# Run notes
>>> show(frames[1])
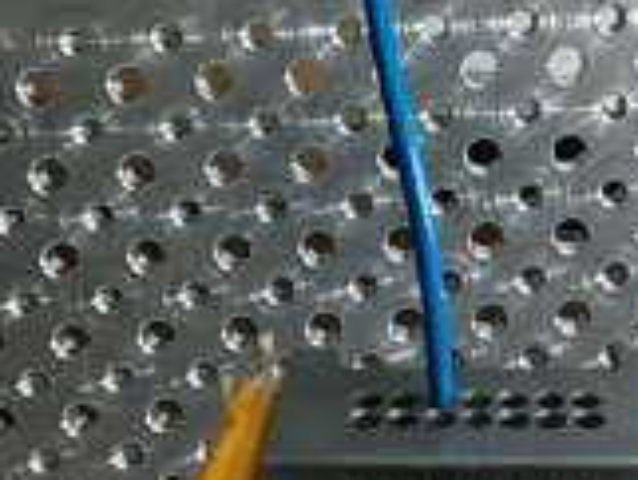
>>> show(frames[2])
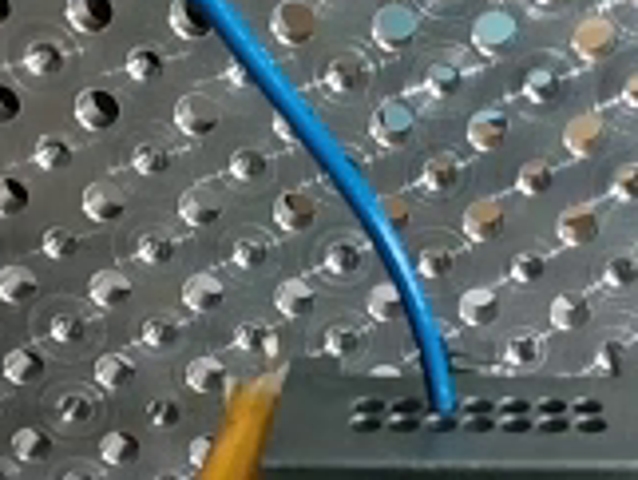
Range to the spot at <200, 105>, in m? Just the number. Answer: 0.257
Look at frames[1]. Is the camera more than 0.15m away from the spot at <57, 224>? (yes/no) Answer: yes
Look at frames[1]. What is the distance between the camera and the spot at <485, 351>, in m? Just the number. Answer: 0.286
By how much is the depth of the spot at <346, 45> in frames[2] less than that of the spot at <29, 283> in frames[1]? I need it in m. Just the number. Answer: 0.049
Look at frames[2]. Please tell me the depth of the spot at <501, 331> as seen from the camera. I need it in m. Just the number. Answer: 0.262
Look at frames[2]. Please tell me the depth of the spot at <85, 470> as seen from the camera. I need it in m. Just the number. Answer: 0.289
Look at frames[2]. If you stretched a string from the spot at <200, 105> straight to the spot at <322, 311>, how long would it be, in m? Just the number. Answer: 0.052
